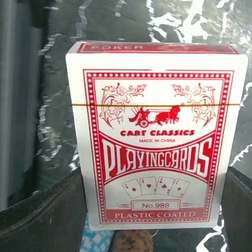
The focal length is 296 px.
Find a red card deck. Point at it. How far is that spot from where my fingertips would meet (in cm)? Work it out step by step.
Where the fingertips would meet: pixel (155, 171), depth ≈ 14.9 cm
Red card deck: pixel (156, 137), depth ≈ 12.1 cm
Ahead = object depth - fingertip depth = 12.1 - 14.9 = -2.8 cm
Right of the fingertips ≈ 0.1 cm
Down from the fingertips ≈ -1.7 cm
Total distance = sqrt(ahead^2 + right^2 + down^2) = sqrt((-2.8)^2 + 0.1^2 + (-1.7)^2) = 3.3 cm
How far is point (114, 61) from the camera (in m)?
0.104
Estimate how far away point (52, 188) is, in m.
0.109
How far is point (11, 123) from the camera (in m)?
0.201
